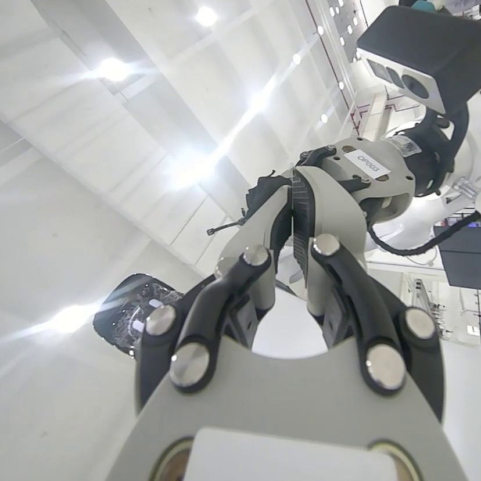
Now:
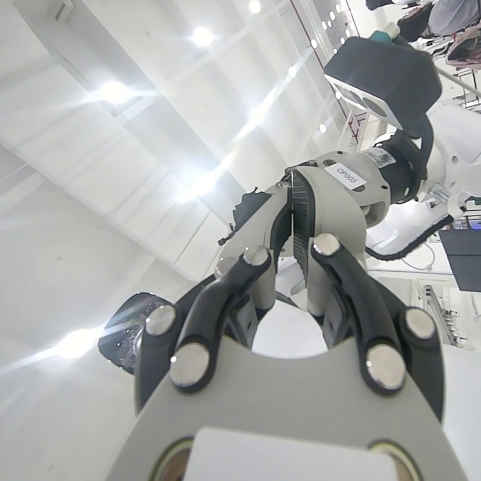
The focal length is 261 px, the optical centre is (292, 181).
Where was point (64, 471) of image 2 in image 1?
[55, 440]
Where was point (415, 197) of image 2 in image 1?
[437, 190]
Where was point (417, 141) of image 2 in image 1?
[446, 130]
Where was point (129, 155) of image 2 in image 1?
[127, 135]
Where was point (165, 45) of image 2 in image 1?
[168, 22]
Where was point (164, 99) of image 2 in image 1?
[164, 79]
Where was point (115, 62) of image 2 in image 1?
[116, 38]
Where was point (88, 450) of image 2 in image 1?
[80, 421]
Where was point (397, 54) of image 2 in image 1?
[451, 25]
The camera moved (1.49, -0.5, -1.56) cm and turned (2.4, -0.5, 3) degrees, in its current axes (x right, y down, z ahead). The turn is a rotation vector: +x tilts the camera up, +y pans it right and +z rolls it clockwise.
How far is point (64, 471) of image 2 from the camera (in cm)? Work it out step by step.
Same point in image 1: (55, 440)
Lens distortion: too large to triangulate
Estimated depth ≈ 362.4 cm
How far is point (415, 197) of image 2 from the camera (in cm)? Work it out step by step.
Same point in image 1: (437, 190)
Lens distortion: small
Without the rotation = (437, 190) rotated by (-2.4, 0.5, -3) degrees = (441, 193)
Parallax in x = 441 - 415 = 26 px
Pixels from centre = 441 - 292 = 149 px
Depth = (focal length · move right - pixels from centre · move ahead) / parallax = (261 · 1.49 - 149 · (-1.56)) / 26 = (388.89 - (-232.44)) / 26 = 621.33 / 26 = 23.9 cm
